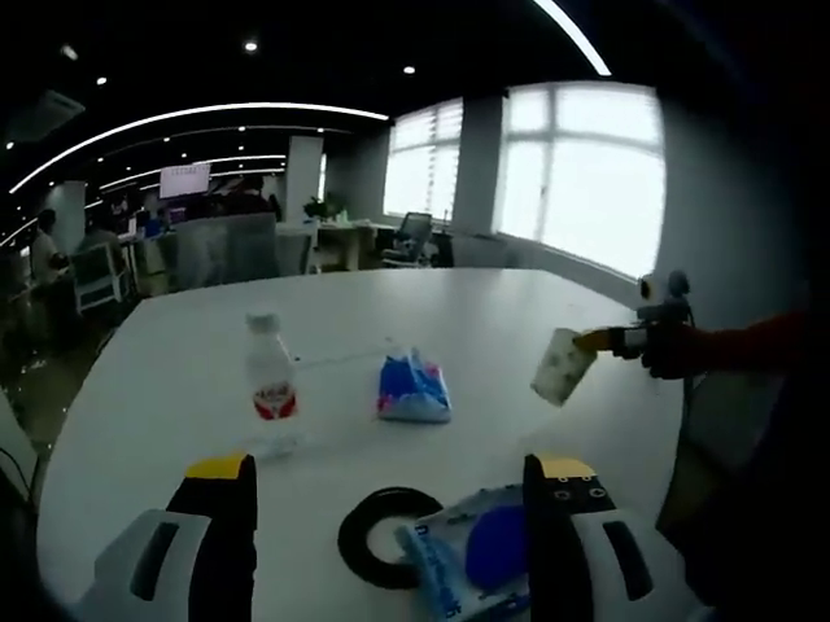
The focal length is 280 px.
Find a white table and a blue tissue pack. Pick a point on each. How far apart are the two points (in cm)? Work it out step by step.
White table: at (519, 305), depth ≈ 80.6 cm
Blue tissue pack: at (414, 388), depth ≈ 39.3 cm
Offset across the image ≈ 37.7 cm
Depth offset = 80.6 − 39.3 = 41.3 cm
Distance = √(offset across the image² + depth offset²) = √(37.7² + 41.3²) = 55.9 cm
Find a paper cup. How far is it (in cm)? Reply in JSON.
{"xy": [562, 366], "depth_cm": 30.8}
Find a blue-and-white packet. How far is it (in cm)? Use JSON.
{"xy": [470, 557], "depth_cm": 17.5}
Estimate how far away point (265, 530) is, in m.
0.20
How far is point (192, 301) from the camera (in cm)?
66.6
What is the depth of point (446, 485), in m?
0.27
